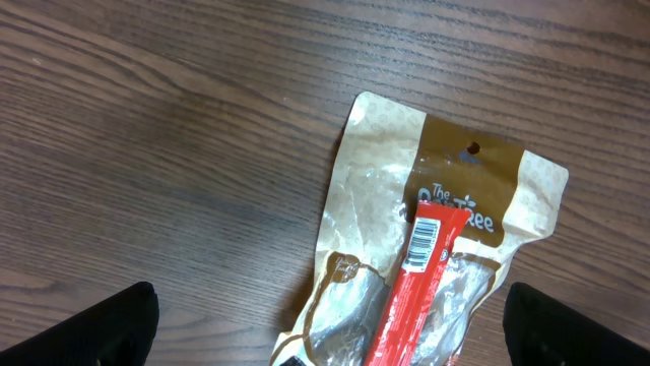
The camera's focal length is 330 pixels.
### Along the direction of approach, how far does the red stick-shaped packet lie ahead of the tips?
Around 3.6 inches to go.

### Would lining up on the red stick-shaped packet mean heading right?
Yes.

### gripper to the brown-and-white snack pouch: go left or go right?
Going by the photo, right.

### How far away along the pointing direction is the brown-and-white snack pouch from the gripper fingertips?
Around 4.5 inches to go.

